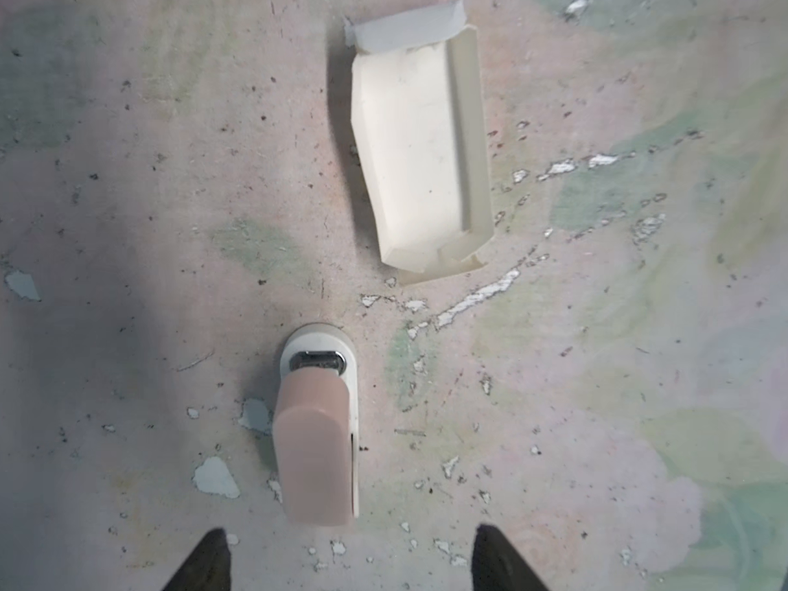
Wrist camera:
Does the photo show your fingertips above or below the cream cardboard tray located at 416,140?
below
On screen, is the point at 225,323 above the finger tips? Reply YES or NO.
YES
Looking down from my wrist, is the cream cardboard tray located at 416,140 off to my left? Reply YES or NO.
NO
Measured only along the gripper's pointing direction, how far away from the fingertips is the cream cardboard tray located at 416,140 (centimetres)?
7.8 centimetres
